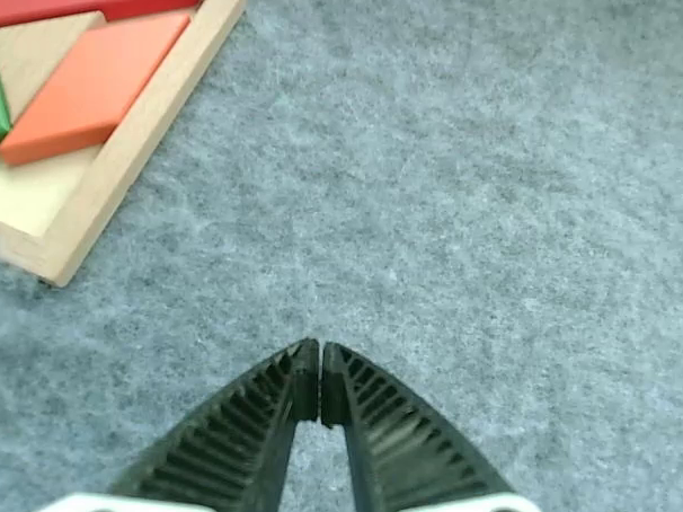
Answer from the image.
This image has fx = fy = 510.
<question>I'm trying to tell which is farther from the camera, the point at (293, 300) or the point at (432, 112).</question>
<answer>Between the point at (432, 112) and the point at (293, 300), the one that lies farther from the camera is the point at (432, 112).</answer>
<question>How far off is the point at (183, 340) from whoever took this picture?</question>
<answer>Along the camera's viewing axis, the point at (183, 340) is 149 millimeters out.</answer>
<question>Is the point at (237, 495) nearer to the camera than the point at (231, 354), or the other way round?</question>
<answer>In the comparison between the point at (231, 354) and the point at (237, 495), the closer to the camera is the point at (237, 495).</answer>
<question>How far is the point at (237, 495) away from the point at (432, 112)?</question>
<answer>The estimated distance from the point at (432, 112) to the point at (237, 495) is 150 millimeters.</answer>
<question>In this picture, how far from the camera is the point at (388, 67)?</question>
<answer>The point at (388, 67) has a depth from the camera of 192 millimeters.</answer>
